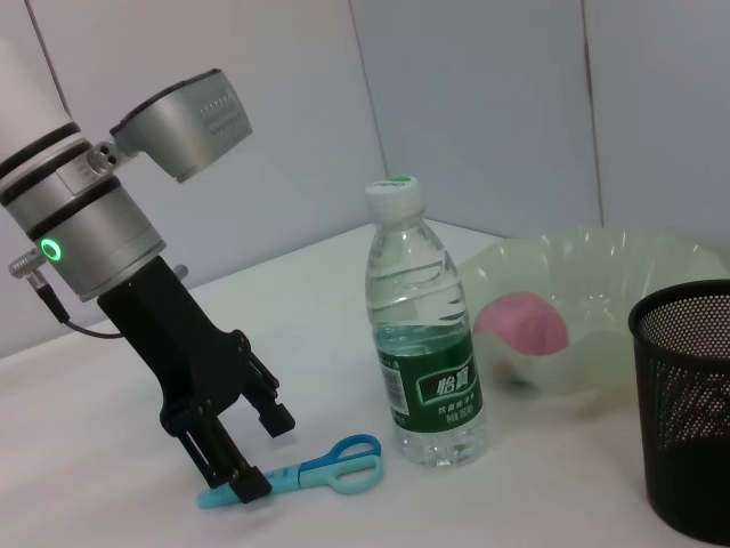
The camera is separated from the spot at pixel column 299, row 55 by 88 cm.
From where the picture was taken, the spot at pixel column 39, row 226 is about 37 cm away.
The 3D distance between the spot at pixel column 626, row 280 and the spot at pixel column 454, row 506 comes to 26 cm.
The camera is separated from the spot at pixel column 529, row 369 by 44 cm.
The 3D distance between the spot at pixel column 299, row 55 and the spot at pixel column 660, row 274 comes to 54 cm.
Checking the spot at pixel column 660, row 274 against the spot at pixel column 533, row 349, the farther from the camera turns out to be the spot at pixel column 660, row 274.
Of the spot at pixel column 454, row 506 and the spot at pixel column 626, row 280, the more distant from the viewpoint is the spot at pixel column 626, row 280.
